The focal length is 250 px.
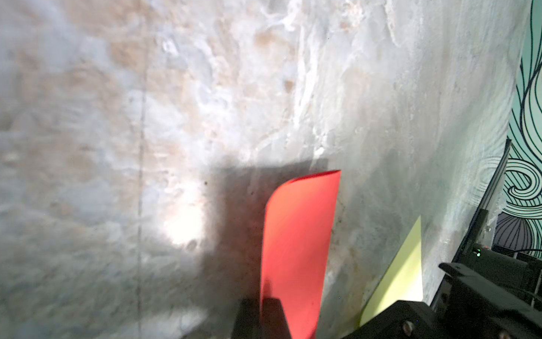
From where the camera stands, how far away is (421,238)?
0.803 ft

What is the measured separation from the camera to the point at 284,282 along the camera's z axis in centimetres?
11.1

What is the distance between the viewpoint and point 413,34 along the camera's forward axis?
15.3 cm

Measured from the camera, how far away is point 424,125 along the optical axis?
0.194 m

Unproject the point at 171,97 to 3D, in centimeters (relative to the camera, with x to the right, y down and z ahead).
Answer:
(-2.6, -1.8, 6.5)

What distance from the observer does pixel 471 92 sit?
266 millimetres

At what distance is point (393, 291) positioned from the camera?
219mm

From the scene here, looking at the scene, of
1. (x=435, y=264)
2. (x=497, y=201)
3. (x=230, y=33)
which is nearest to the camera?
(x=230, y=33)

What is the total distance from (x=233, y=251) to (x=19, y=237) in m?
0.057

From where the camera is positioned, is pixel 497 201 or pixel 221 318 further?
pixel 497 201

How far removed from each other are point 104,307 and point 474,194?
48.1 centimetres

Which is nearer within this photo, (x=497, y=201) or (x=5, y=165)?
(x=5, y=165)

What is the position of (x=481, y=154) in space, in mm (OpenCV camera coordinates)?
(295, -20, 367)

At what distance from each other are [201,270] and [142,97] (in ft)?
0.172

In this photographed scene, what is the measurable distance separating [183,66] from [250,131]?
2.9cm

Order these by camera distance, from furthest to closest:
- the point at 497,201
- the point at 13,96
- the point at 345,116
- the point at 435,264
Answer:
the point at 497,201 > the point at 435,264 > the point at 345,116 > the point at 13,96

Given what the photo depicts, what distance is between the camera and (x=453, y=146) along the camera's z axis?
0.262 m

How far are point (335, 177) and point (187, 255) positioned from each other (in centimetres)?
7.3

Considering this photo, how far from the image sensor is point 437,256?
0.307 metres

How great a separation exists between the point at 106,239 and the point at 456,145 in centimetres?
31.6

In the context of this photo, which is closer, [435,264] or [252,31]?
[252,31]

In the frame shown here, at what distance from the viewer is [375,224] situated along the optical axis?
16.8cm

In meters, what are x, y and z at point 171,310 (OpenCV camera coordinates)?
(-0.031, 0.041, 0.076)
